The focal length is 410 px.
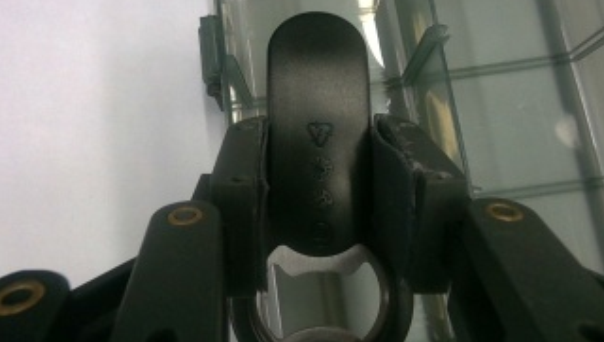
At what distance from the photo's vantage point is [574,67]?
0.16 m

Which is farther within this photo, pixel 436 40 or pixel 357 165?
pixel 436 40

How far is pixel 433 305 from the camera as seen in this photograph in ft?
0.48

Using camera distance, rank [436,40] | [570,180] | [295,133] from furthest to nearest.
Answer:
1. [570,180]
2. [436,40]
3. [295,133]

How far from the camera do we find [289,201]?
9.4 cm

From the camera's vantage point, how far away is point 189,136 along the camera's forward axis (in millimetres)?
160

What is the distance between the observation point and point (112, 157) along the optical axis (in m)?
0.16

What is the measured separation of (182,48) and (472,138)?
12.1 cm

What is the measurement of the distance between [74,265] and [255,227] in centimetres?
11.4

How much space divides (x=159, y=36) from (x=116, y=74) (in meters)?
0.02

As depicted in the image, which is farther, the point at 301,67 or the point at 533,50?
the point at 533,50

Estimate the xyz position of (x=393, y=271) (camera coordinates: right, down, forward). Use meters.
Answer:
(0.020, 0.022, 0.093)

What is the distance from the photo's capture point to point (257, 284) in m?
0.08

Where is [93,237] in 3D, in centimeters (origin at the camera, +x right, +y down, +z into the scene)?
(-8.0, 2.5, 15.6)

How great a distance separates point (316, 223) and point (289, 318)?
68 mm

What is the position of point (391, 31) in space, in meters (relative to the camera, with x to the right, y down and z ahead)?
(0.035, -0.055, 0.162)

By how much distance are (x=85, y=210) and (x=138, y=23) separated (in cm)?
8.0

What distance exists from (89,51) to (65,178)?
0.05 metres

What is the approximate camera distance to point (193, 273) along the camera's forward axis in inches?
2.28

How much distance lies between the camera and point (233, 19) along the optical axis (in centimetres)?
16.7

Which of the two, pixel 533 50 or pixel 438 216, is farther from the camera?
pixel 533 50

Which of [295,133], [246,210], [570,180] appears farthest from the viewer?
[570,180]

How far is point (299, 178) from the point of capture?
9.4cm
